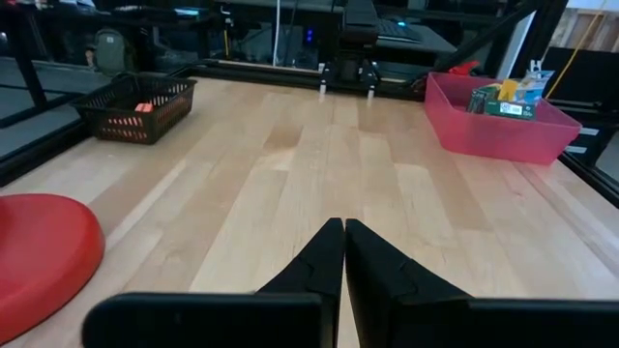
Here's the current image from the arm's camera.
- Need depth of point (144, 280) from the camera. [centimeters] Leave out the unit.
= 24.8
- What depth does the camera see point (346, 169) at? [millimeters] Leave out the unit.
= 424
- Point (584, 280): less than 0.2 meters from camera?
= No.
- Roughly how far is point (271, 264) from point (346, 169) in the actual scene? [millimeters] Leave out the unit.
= 192
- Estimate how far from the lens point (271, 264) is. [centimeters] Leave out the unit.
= 27.4
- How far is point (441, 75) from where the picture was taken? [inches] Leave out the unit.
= 26.2
